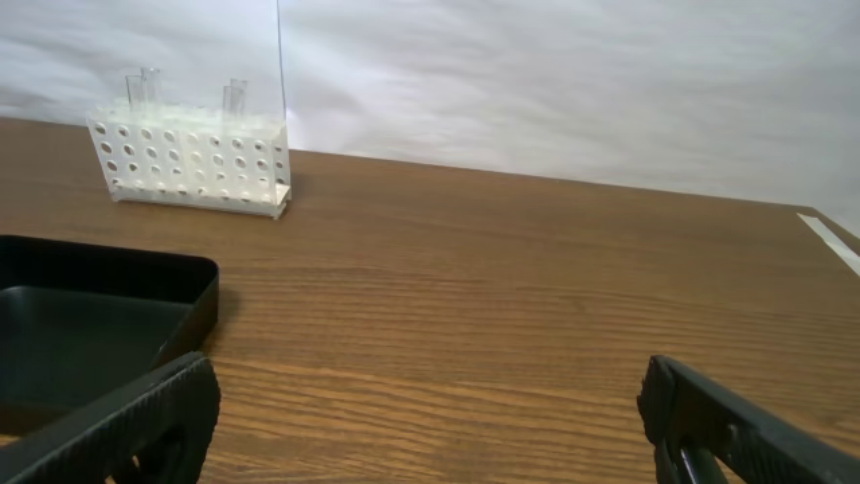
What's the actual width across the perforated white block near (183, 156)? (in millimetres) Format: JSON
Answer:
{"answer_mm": 102}
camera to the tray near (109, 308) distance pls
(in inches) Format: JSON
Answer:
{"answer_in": 13.2}
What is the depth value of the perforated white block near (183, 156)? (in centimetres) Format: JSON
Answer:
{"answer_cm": 44.6}
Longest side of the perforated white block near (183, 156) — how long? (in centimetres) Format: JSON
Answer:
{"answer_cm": 19.5}
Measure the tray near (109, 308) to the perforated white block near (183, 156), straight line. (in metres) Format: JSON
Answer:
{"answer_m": 0.178}
